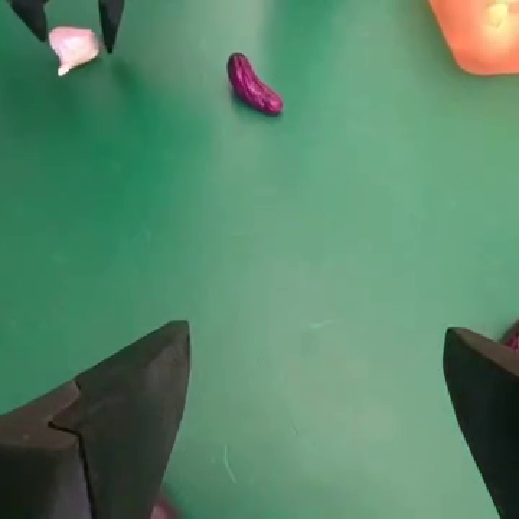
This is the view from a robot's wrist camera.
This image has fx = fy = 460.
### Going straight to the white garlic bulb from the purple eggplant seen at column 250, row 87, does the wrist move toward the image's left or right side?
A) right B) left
B

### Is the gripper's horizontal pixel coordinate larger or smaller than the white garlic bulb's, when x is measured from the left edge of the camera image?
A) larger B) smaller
A

